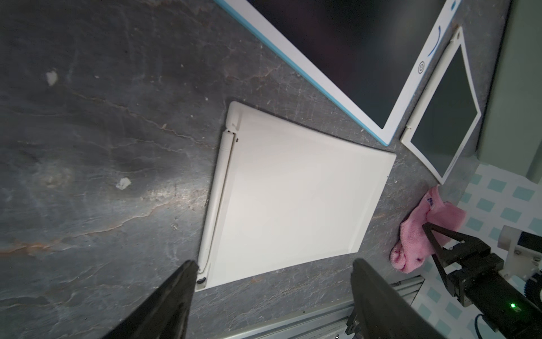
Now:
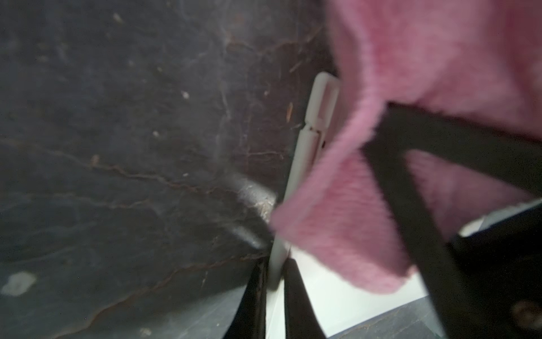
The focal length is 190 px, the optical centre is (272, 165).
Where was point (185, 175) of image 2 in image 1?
[203, 137]
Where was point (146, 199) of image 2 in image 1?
[184, 147]
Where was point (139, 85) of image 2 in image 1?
[188, 95]
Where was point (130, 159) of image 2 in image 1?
[180, 127]
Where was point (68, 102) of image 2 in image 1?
[160, 100]
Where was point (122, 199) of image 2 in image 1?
[174, 146]
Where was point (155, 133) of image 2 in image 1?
[192, 116]
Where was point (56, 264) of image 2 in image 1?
[142, 174]
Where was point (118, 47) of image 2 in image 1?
[182, 80]
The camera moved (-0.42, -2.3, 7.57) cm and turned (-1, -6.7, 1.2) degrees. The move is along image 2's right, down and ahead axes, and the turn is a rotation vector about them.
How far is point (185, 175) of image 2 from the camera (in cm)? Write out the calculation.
Same point in image 1: (203, 137)
Lens distortion: small
Without the rotation = (203, 137) rotated by (1, 6.7, -1.2) degrees = (227, 136)
Shift in x = 227 - 185 = 42 px
Pixels from centre = 227 - 272 = -45 px
Depth = (focal length * move right - pixels from centre * move ahead) / shift = (190 * (-0.42) - (-45) * 7.57) / 42 = (-79.8 - (-340.65)) / 42 = 260.85 / 42 = 6.2 cm
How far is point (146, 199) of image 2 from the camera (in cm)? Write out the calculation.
Same point in image 1: (184, 147)
Lens distortion: small
Without the rotation = (184, 147) rotated by (1, 6.7, -1.2) degrees = (209, 146)
Shift in x = 209 - 146 = 63 px
Pixels from centre = 209 - 272 = -63 px
Depth = (focal length * move right - pixels from centre * move ahead) / shift = (190 * (-0.42) - (-63) * 7.57) / 63 = (-79.8 - (-476.91)) / 63 = 397.11 / 63 = 6.3 cm
